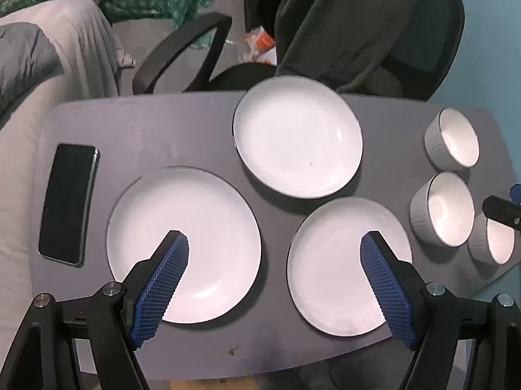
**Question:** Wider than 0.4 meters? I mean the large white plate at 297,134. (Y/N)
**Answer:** N.

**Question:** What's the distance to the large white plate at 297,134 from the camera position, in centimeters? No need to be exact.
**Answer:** Around 32 centimeters.

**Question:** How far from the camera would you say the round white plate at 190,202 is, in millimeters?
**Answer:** Around 278 millimeters.

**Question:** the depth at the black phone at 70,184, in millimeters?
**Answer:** Around 258 millimeters.

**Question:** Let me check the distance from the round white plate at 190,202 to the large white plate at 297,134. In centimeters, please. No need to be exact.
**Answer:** Around 15 centimeters.

